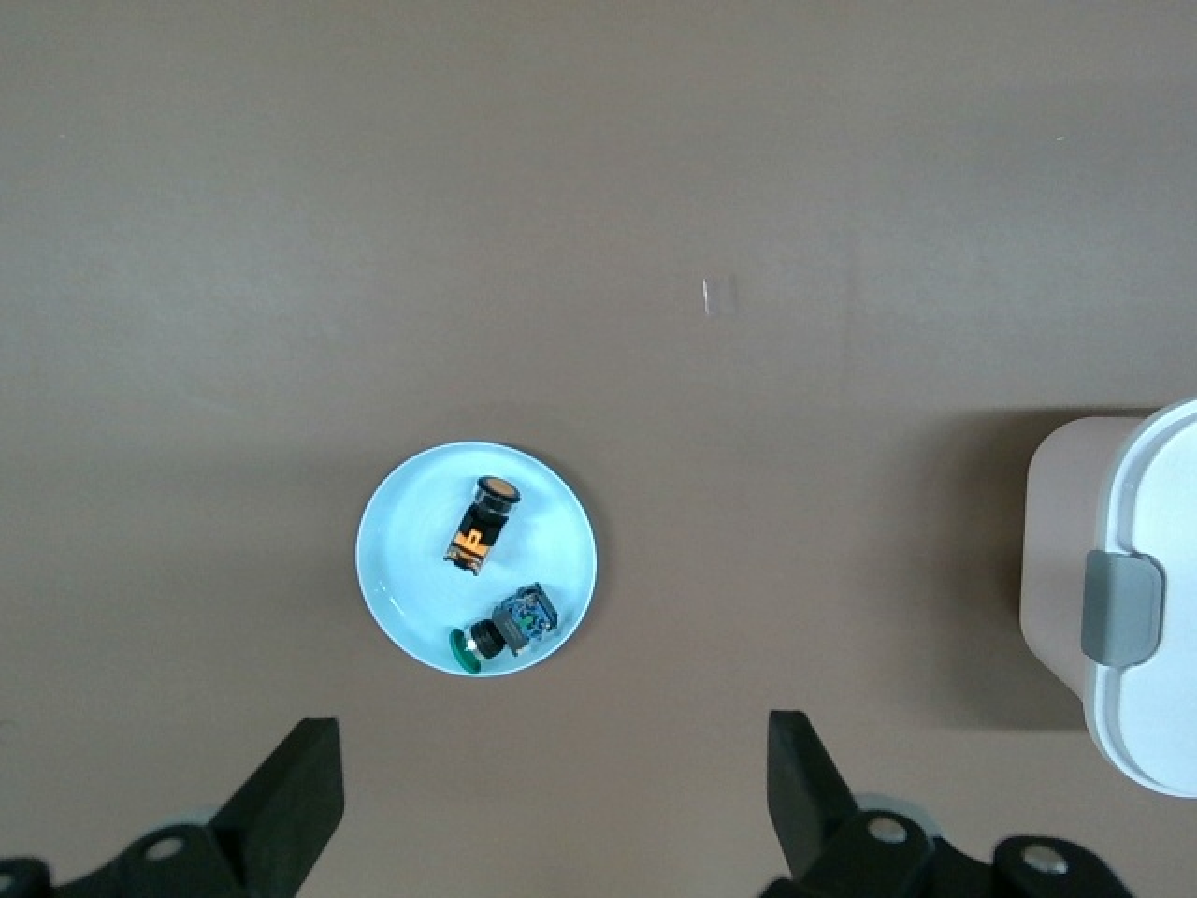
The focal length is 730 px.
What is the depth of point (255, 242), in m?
0.545
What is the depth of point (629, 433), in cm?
55.3
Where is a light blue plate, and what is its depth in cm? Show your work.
Location: (418, 597)
Endpoints: (358, 559), (595, 559)
Size in pixels = 595 - 358 = 237 px
Actual size: about 18.5 cm
Depth = focal length * actual size / size in pixels = 730 * 18.5 / 237 = 57.0 cm
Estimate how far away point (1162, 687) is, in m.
0.402
